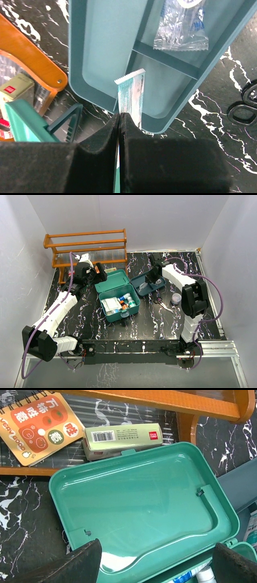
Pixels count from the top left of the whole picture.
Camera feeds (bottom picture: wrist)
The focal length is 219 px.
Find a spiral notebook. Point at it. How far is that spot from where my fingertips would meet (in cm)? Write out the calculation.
Where the fingertips would meet: pixel (155, 547), depth ≈ 14.9 cm
Spiral notebook: pixel (31, 424), depth ≈ 30.7 cm
Ahead = object depth - fingertip depth = 30.7 - 14.9 = 15.8 cm
Right of the fingertips ≈ -17.9 cm
Down from the fingertips ≈ -15.4 cm
Straight-line distance = √(ahead² + right² + down²) = √(15.8² + (-17.9)² + (-15.4)²) = 28.4 cm
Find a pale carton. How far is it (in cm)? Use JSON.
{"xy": [123, 438], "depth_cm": 31.4}
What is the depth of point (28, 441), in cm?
30.6
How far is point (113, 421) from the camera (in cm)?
37.5
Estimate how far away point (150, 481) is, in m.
0.307
